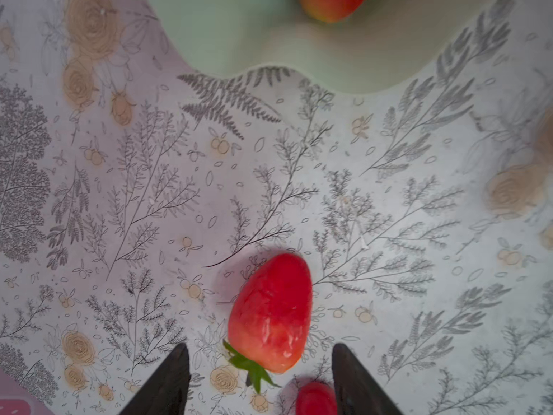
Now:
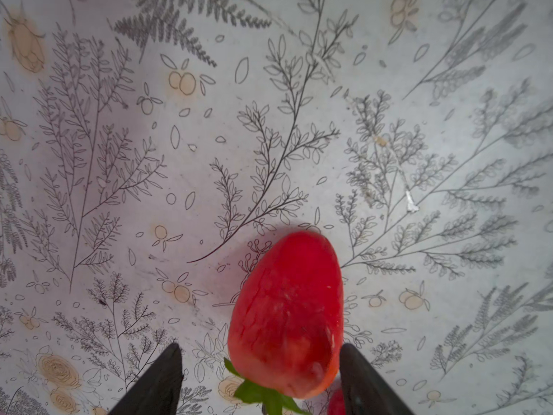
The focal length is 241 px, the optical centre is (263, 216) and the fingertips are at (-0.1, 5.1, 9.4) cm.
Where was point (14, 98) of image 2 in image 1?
[104, 138]
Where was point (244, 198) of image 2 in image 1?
[250, 225]
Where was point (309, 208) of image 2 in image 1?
[294, 238]
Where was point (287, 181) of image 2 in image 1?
[281, 217]
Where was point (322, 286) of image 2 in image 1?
[298, 292]
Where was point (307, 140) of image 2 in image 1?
[297, 192]
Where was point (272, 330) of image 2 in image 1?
[260, 316]
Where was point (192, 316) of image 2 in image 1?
[199, 310]
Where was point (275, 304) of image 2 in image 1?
[264, 300]
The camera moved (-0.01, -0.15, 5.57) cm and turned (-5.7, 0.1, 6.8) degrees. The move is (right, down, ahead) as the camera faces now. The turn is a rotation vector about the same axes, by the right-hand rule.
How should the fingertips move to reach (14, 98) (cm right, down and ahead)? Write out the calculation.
Match in image 1: (104, 138)
Lens distortion: small
Without the rotation = (104, 138) rotated by (5.7, -0.1, -6.8) degrees = (88, 131)
Disparity in x = 88 - 14 = 74 px
Pixels from centre = 88 - 263 = -175 px
Depth = (focal length * move right - pixels from centre * move ahead) / disparity = (241 * (-0.01) - (-175) * 5.57) / 74 = (-2.41 - (-974.75)) / 74 = 972.34 / 74 = 13.1 cm
Right of the camera ~ -13.6 cm
Down from the camera ~ -6.1 cm
Offset = (right, down, depth) - fingertips = (-13.6, -6.1, 13.1) - (-0.1, 5.1, 9.4) = (-13.5, -11.2, 3.7) cm
Would the fingertips close on that exact spot? no
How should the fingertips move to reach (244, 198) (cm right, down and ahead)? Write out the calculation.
Match in image 1: (250, 225)
Lens distortion: small
Without the rotation = (250, 225) rotated by (5.7, -0.1, -6.8) degrees = (249, 203)
Disparity in x = 249 - 244 = 5 px, too small to triangulate
Estimated depth ~ 13.1 cm
Right of the camera = (x - centre x) * depth / focal length = (244 - 263) * 13.1 / 241 = -1.0 cm
Down from the camera = (y - centre y) * depth / focal length = (198 - 216) * 13.1 / 241 = -1.0 cm
Offset = (right, down, depth) - fingertips = (-1.0, -1.0, 13.1) - (-0.1, 5.1, 9.4) = (-0.9, -6.1, 3.7) cm
Would the fingertips close on that exact spot? no
